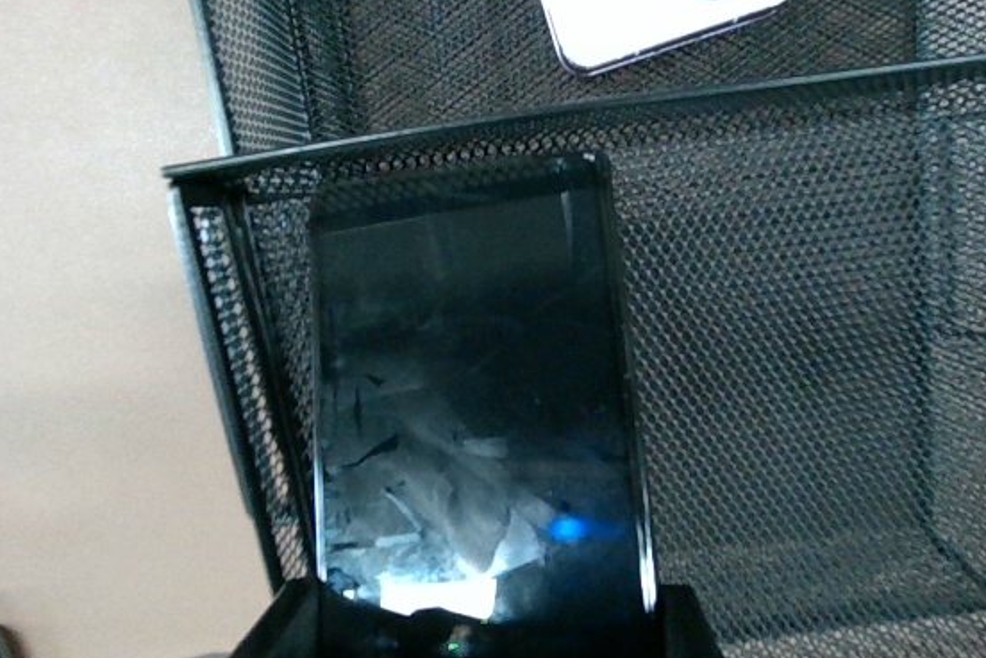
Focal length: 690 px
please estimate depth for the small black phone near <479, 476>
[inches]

The small black phone near <479, 476> sits about 5.9 inches away.

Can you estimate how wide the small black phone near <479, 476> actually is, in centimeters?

Probably around 7.0 centimeters.

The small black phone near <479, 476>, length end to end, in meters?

0.099 meters, roughly.

